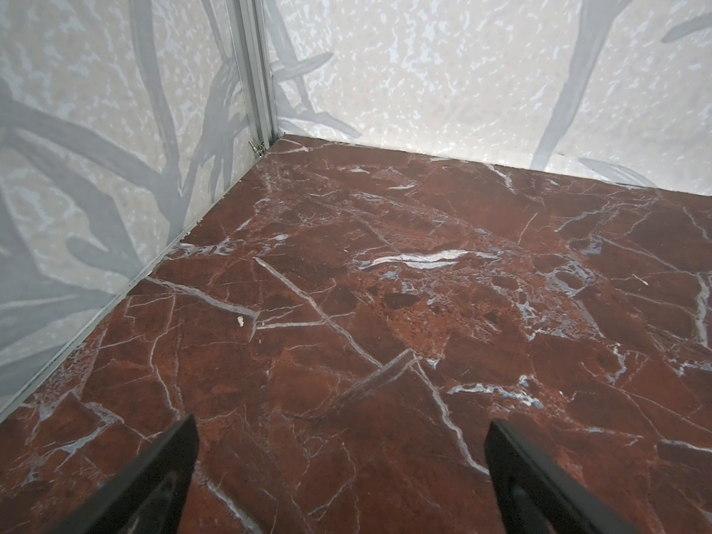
Q1. What's the camera depth reading for the surface at (10, 108)?
A1. 0.187 m

Q2. what depth is the surface at (508, 236) at
A2. 0.293 m

Q3. Tell which is farther away: the surface at (341, 416) or the surface at (112, 95).
A3. the surface at (112, 95)

Q4. How far is the surface at (576, 231) from me, looking through this camera?
A4. 0.302 m

Q5. What depth would a depth sensor at the camera report for the surface at (408, 349)?
A5. 0.208 m

Q6. how far away is the surface at (443, 412) from the camera in this shot
A6. 0.181 m

Q7. Checking: how far is the surface at (443, 412) from the surface at (508, 236)?
A7. 0.181 m

